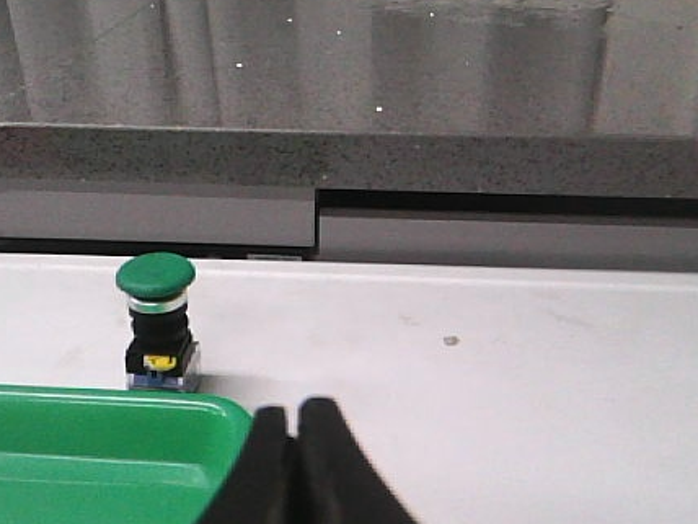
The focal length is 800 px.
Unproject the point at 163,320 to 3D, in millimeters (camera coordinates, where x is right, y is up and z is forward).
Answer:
(-89, -28, 383)

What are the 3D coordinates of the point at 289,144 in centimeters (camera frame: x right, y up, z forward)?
(-3.8, 7.5, 51.0)

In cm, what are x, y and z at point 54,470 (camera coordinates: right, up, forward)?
(-13.7, -9.7, 36.8)

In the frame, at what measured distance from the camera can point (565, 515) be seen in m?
0.36

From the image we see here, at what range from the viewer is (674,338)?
48.8cm

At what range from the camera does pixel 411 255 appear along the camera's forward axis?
56.5 centimetres

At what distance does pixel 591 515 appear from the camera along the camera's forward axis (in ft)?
1.19

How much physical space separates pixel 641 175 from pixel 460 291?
13.1 cm

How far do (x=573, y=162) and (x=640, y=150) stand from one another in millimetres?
39

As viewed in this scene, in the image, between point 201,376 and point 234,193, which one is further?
point 234,193

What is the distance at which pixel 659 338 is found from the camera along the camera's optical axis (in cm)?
48.7

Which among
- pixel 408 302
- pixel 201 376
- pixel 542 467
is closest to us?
pixel 542 467

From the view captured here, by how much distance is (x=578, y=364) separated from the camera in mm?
461

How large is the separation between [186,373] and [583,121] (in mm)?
304

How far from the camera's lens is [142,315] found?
38.0 cm

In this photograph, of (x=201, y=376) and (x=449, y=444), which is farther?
(x=201, y=376)

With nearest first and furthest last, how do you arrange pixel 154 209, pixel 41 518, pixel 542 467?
pixel 41 518 < pixel 542 467 < pixel 154 209

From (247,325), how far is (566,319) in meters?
0.19

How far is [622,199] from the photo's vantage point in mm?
546

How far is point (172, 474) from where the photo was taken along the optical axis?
14.55 inches

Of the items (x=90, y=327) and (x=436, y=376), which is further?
(x=90, y=327)

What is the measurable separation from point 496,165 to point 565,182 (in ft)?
0.14

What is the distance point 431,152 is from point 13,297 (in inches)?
11.19
